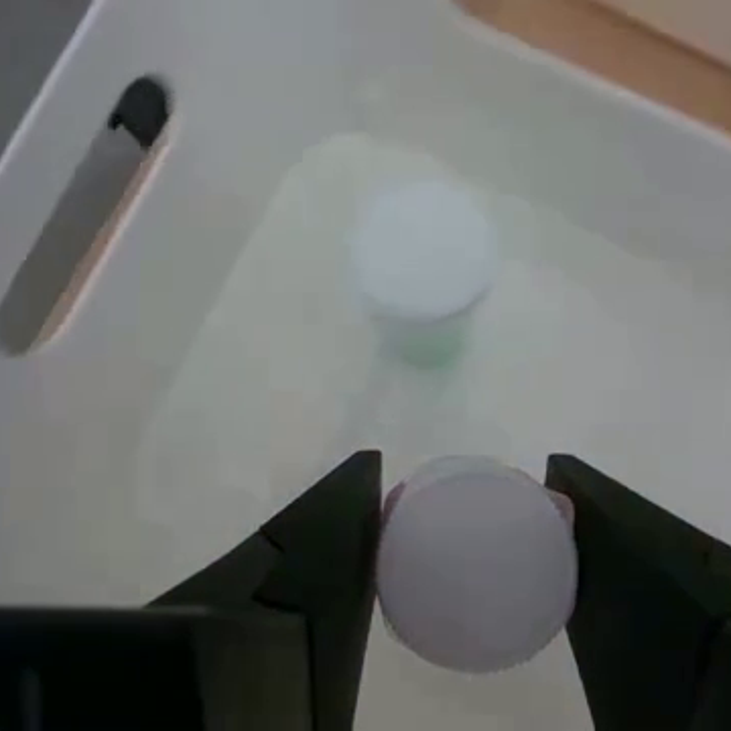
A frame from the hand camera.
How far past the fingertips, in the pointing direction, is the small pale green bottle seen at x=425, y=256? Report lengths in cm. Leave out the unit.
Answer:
1.6
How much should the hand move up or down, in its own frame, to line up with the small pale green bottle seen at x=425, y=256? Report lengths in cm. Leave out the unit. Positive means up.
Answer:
3.5
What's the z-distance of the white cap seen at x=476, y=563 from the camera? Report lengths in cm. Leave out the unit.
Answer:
8.5
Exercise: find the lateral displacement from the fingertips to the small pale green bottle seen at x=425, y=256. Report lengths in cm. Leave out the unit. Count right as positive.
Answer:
-0.7
